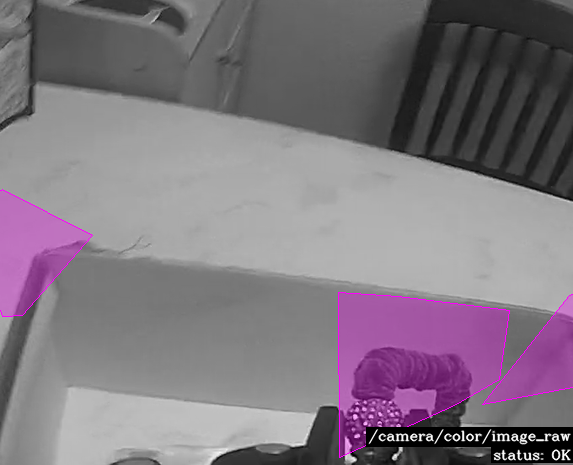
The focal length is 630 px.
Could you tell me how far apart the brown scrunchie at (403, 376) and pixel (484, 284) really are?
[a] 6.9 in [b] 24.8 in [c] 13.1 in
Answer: c
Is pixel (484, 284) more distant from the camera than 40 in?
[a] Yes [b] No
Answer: b
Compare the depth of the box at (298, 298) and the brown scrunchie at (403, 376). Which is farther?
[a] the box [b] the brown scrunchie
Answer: a
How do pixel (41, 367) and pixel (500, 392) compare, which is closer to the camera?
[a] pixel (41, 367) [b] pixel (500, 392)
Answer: a
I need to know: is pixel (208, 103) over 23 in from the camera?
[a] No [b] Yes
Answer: b
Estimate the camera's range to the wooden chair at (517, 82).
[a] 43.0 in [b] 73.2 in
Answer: a
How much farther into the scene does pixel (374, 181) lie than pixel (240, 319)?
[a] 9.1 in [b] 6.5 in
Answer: a
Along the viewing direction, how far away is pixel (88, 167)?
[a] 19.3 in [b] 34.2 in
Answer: a
